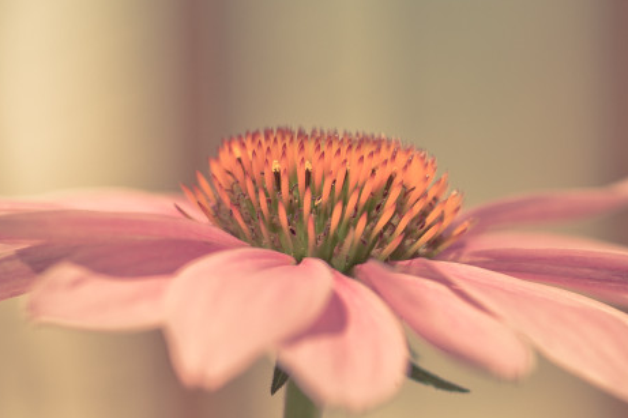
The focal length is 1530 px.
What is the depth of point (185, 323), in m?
0.13
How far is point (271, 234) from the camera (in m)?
0.17
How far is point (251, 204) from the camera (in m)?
0.17
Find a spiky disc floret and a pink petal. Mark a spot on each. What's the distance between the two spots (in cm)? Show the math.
Spiky disc floret: pixel (330, 196), depth ≈ 17.1 cm
Pink petal: pixel (63, 228), depth ≈ 15.2 cm
Gap across the image ≈ 2.7 cm
Depth gap = 17.1 - 15.2 = 1.9 cm
Straight-line distance = sqrt(gap across the image^2 + depth gap^2) = sqrt(2.7^2 + 1.9^2) = 3.3 cm
